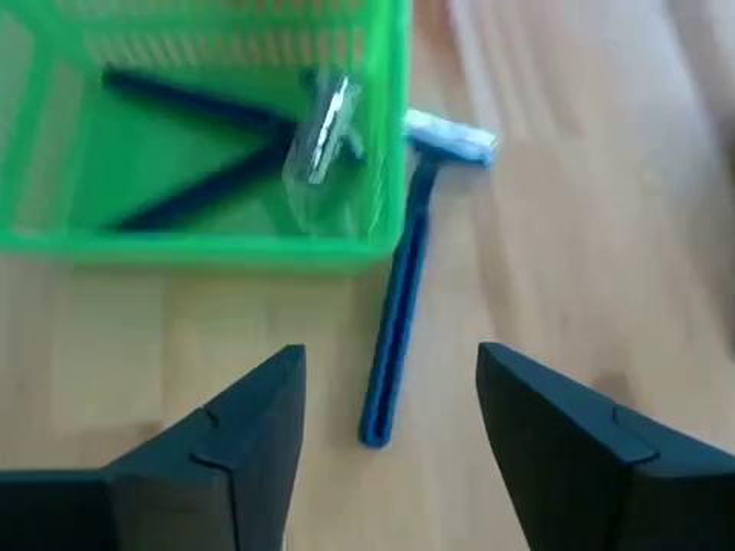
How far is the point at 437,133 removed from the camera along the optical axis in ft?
0.635

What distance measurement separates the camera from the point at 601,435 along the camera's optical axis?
0.066 m

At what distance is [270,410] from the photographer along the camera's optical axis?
72mm

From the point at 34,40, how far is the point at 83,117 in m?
0.032

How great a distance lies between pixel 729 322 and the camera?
0.173 metres

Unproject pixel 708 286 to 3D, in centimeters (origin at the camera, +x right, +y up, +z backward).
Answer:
(12.0, -0.4, -17.7)

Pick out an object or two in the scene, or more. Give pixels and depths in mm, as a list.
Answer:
- green tray [160, 146]: 206 mm

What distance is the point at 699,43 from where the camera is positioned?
0.206m

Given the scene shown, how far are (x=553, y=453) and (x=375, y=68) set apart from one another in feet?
0.468

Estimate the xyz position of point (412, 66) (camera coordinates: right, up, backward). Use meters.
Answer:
(0.019, 0.090, -0.212)

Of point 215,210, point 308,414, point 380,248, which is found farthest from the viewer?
point 215,210

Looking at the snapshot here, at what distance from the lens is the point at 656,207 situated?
18.7 centimetres

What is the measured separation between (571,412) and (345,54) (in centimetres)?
16.4

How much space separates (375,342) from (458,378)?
32 millimetres

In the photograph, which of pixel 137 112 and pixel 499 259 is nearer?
pixel 499 259

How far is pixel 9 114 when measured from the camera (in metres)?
0.180

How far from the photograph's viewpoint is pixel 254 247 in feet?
0.440

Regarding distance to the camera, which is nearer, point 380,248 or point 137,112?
point 380,248
